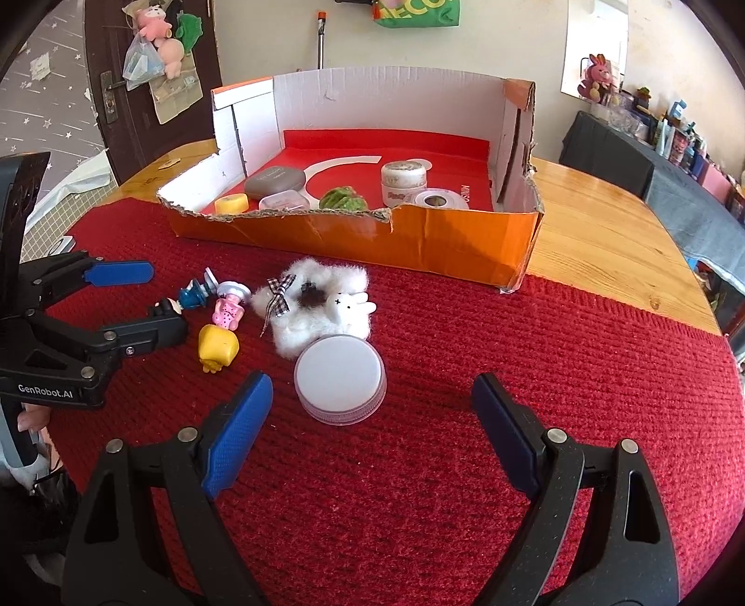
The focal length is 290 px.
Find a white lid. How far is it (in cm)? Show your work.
Position in the image: (342, 378)
Edges: (295, 391), (385, 370)
Size in pixels = √((385 - 295)² + (391 - 370)²) = 92 px
True size ≈ 3.6 cm
Depth = focal length · true size / size in pixels = 290 · 3.6 / 92 = 11.3 cm
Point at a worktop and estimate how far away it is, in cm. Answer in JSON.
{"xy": [600, 237], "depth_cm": 20.4}
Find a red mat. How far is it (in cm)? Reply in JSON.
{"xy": [512, 327], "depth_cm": 13.8}
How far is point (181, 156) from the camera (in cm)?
43.4
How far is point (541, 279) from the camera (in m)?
0.161
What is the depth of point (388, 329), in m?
0.140
